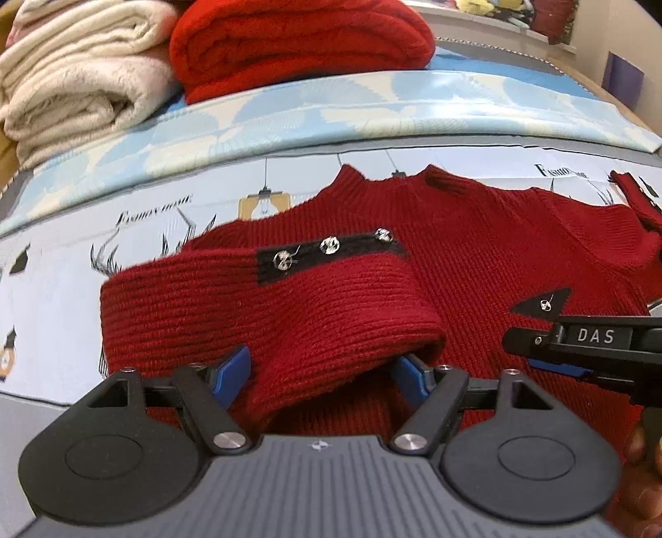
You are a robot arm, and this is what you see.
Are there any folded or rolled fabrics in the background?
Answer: Yes, there are.
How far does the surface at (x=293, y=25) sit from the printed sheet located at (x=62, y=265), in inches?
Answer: 22.7 in
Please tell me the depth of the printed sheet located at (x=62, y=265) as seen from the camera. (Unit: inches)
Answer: 12.6 in
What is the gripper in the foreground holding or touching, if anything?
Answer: It is holding part of a dark red ribbed knit garment between its jaws.
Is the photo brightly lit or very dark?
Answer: Brightly lit
